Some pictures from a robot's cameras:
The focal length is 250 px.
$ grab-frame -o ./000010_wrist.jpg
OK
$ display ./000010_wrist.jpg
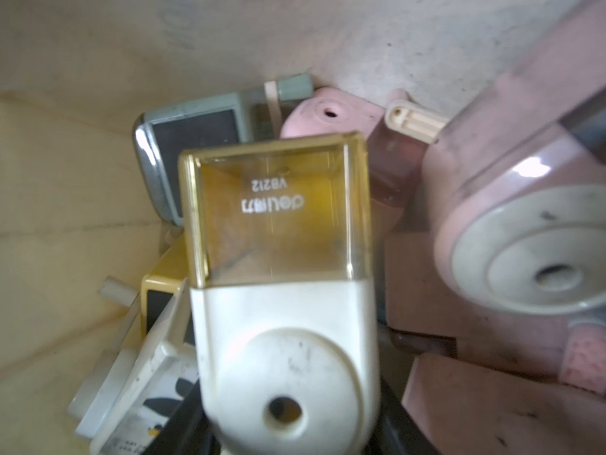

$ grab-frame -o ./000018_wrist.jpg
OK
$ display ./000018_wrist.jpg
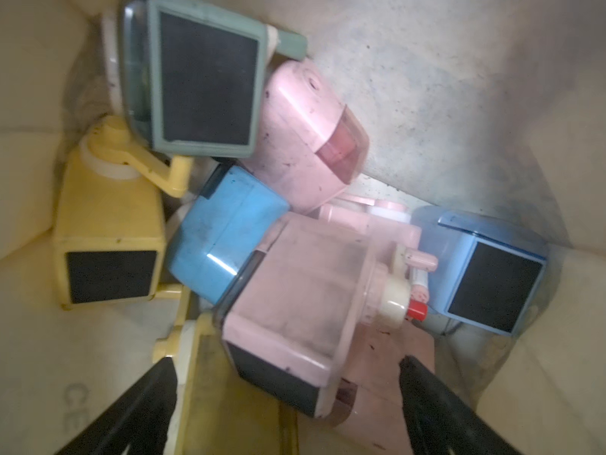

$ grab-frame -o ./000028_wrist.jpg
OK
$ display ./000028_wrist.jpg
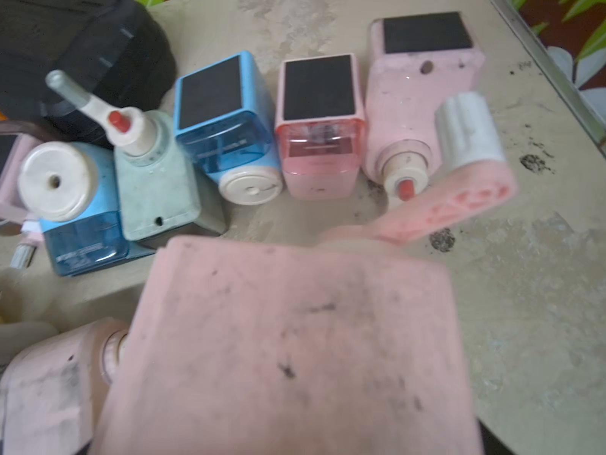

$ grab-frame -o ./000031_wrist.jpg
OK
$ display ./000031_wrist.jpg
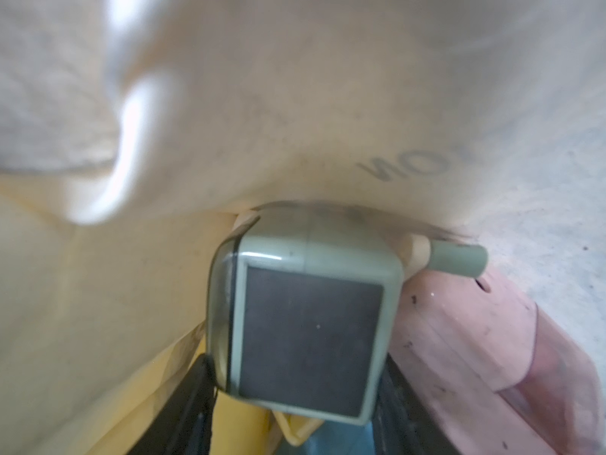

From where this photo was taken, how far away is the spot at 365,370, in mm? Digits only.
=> 78
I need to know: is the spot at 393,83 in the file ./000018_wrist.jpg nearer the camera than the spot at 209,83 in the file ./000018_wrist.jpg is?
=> No.
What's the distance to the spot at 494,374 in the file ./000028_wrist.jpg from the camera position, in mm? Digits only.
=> 174
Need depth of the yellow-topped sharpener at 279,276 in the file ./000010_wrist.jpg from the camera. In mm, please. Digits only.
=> 61
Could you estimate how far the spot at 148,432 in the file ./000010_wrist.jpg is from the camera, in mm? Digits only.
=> 97
